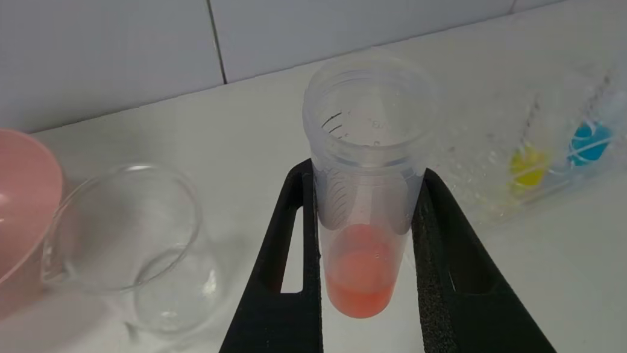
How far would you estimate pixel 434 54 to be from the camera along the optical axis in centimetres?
47.8

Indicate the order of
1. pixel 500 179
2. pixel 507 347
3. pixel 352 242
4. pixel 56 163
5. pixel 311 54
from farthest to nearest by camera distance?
pixel 311 54
pixel 500 179
pixel 56 163
pixel 352 242
pixel 507 347

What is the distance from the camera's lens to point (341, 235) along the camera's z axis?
0.383 feet

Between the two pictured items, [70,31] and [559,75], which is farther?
[559,75]

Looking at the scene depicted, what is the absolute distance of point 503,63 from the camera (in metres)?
0.471

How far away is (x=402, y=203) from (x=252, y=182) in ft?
0.891

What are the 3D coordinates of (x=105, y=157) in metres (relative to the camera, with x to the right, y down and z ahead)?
(-0.198, -0.018, 0.379)

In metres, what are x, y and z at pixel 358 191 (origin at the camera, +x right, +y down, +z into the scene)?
(0.012, 0.004, 0.102)

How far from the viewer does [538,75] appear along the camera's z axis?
459 mm

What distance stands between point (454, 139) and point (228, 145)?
0.751ft

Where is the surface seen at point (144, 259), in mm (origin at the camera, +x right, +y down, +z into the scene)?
(-136, 67, 317)

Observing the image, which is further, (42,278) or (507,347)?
(42,278)

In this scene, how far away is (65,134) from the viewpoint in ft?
1.290

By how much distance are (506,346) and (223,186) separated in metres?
0.320

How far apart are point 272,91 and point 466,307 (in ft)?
1.280

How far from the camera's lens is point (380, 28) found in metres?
0.466

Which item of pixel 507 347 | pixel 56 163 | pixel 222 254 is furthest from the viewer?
pixel 222 254

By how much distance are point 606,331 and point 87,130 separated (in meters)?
0.496

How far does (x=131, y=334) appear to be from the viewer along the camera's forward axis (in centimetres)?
28.8

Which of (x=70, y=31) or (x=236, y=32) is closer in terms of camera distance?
(x=70, y=31)

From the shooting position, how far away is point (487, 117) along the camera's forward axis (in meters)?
0.416

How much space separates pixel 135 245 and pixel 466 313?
308mm

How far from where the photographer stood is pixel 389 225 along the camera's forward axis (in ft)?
0.366
